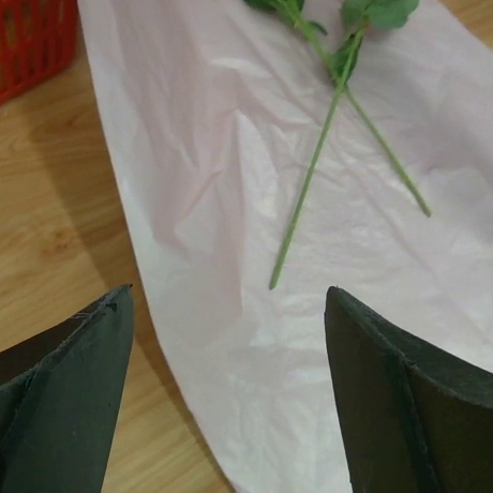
right of the claw: the paper located at (212,90)? Answer yes or no. Answer: no
Tell me how far into the scene the paper located at (212,90) sits, measured from the camera. (in centimeters) Number only. Answer: 45.6
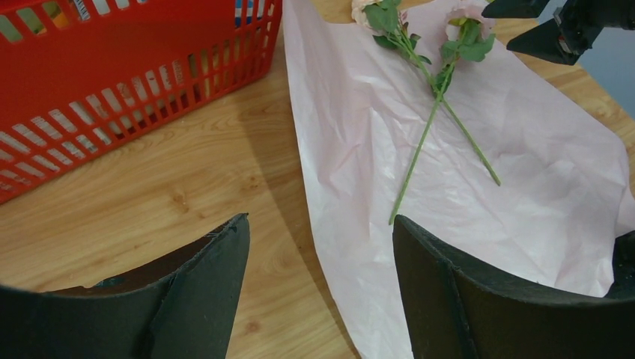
right of the claw: the paper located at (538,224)? Answer yes or no. Answer: yes
Tell me how far into the scene the paper sits, measured from the camera. (in centimeters) Number only. Answer: 44.7
